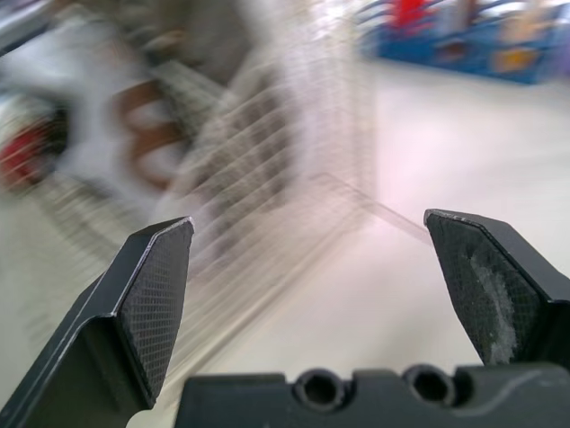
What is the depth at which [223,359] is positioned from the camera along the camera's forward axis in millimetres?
271

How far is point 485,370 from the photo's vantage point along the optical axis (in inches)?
1.99

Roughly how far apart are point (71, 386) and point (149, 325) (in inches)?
0.71

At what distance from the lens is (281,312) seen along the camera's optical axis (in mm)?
285

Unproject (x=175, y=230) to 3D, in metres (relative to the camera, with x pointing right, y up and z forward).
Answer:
(-0.028, -0.004, 0.091)

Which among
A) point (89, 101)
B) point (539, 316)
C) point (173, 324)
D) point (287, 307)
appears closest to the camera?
point (539, 316)

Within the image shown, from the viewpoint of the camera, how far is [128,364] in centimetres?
6.4

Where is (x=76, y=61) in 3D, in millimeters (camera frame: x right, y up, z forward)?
(-98, 72, 163)

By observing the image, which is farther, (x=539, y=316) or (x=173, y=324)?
(x=173, y=324)

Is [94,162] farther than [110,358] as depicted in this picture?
Yes

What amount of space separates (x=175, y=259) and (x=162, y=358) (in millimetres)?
24

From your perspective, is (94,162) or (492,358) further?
(94,162)

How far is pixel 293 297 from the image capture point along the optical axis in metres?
0.291

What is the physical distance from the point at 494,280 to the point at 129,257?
0.075m

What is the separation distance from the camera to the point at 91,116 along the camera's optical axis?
0.168 m

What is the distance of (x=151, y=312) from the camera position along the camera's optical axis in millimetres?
72

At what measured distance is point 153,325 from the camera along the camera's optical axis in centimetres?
7.2

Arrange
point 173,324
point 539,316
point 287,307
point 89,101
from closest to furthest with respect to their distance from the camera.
point 539,316
point 173,324
point 89,101
point 287,307

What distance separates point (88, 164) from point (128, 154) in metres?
0.020

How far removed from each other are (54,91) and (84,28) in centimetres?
3.4

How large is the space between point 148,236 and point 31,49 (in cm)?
14.1

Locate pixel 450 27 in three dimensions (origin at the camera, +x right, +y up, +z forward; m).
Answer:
(0.195, 0.220, 0.411)

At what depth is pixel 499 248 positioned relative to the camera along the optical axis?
0.071 m
